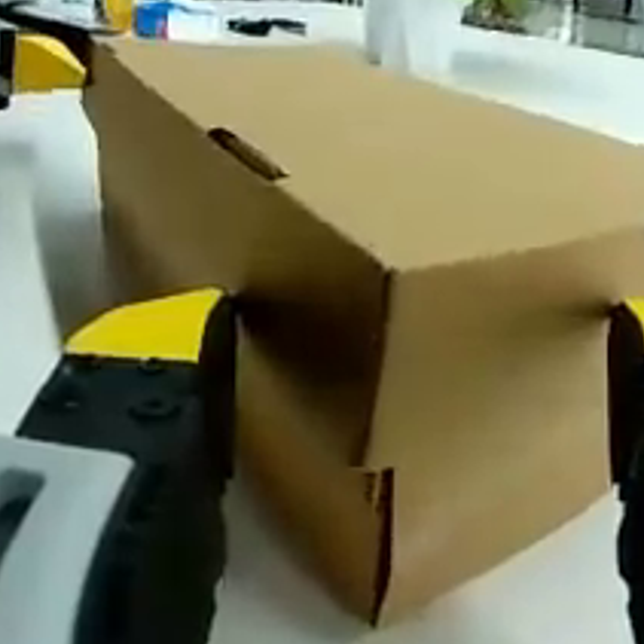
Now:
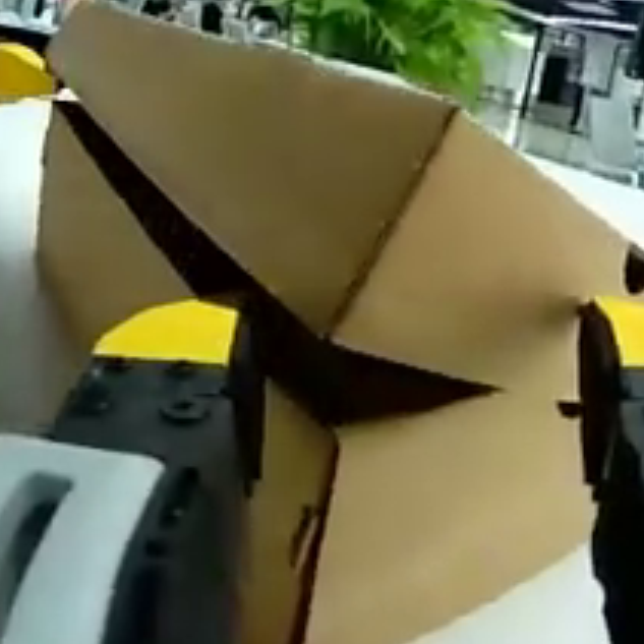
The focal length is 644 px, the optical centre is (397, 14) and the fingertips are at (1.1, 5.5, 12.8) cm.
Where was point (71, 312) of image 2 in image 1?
[148, 259]
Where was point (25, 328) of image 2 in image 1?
[104, 282]
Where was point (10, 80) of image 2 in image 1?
[39, 72]
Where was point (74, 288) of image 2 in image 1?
[145, 235]
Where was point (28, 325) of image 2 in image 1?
[107, 278]
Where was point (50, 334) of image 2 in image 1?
[129, 284]
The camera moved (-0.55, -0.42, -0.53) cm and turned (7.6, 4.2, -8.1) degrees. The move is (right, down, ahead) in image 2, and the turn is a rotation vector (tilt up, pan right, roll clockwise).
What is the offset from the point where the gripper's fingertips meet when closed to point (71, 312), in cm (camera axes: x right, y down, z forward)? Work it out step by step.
Same point in image 1: (148, 259)
Lens distortion: too large to triangulate
Estimated depth ≈ 23.9 cm
Right of the camera ≈ -14.6 cm
Down from the camera ≈ 13.4 cm
From the fingertips = (right, down, depth) - fingertips = (-14.6, 13.4, 23.9) - (1.1, 5.5, 12.8) = (-15.7, 7.9, 11.1) cm
If I closed now, would that point be between the fingertips? no
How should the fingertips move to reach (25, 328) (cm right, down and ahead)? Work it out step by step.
Same point in image 1: (104, 282)
Lens distortion: too large to triangulate
Estimated depth ≈ 22.9 cm
Right of the camera ≈ -16.8 cm
Down from the camera ≈ 14.1 cm
From the fingertips = (right, down, depth) - fingertips = (-16.8, 14.1, 22.9) - (1.1, 5.5, 12.8) = (-17.9, 8.6, 10.1) cm
If I closed now, would that point be between the fingertips? no
